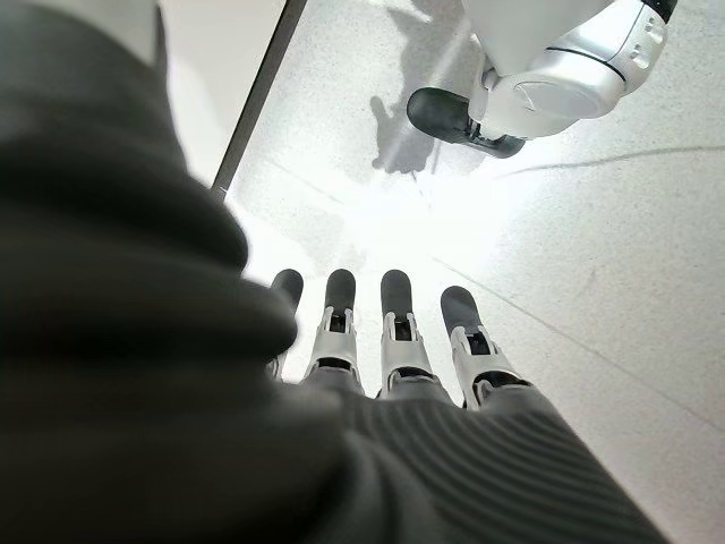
Q: Which has the larger depth value, the spot at (547, 371) or the spot at (628, 167)?
A: spot at (547, 371)
Q: Find the depth of the spot at (452, 232). I need it in millimetres. Roughly is fine.
A: 594
Q: I want to know how far the spot at (267, 258) is from the camera. I need it in millimetres. Roughly is fine.
A: 683
